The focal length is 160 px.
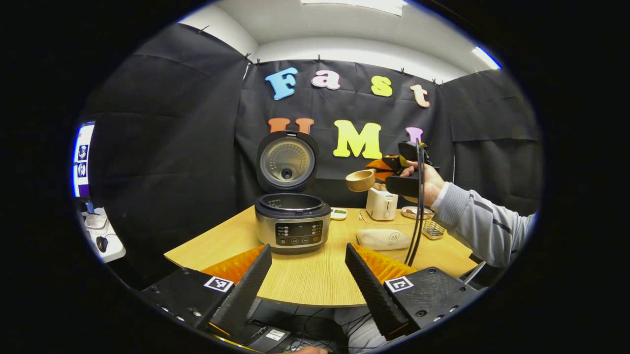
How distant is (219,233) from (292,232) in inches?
12.19

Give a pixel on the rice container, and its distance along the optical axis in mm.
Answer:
[384, 239], 446 mm

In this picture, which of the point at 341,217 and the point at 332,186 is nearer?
the point at 341,217

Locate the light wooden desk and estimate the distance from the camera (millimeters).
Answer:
[315,280], 285 millimeters

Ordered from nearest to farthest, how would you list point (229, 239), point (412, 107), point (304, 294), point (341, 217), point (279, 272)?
point (304, 294)
point (279, 272)
point (229, 239)
point (341, 217)
point (412, 107)

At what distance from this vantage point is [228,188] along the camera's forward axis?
1008mm

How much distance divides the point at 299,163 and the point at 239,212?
2.753 ft

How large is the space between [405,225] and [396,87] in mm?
1173

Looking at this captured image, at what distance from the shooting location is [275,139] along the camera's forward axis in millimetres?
507

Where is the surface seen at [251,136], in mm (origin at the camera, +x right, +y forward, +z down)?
(-447, 1019, -341)

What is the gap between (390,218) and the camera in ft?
2.32

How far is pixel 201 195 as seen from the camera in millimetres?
787

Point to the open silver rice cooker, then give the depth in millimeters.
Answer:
(292, 223), 369 millimeters

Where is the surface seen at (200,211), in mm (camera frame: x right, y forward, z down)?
(-712, 778, 236)

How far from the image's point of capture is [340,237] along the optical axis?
0.54 metres

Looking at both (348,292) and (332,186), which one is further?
(332,186)

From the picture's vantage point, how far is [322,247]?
457 mm

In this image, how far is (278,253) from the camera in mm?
391

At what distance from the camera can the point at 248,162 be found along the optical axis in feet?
3.43

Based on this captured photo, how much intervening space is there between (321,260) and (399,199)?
2.821ft
